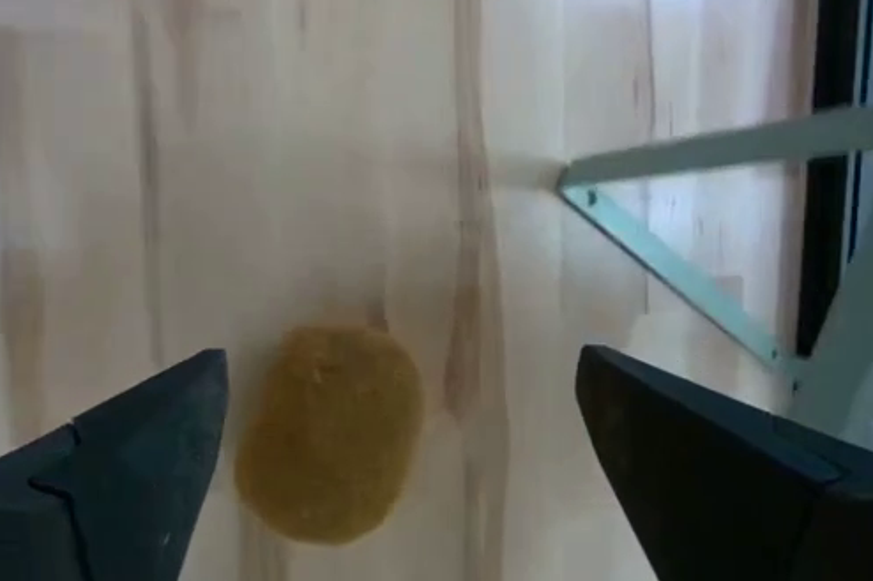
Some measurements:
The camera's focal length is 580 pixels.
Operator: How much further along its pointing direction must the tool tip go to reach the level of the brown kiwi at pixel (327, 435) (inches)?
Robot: The brown kiwi at pixel (327, 435) lies ahead of the gripper tips, along the gripper axis, by 2.1 inches.
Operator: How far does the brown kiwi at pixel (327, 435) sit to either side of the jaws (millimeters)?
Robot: I need to move sideways to line up with the brown kiwi at pixel (327, 435), and the move is 22 millimeters to the left.
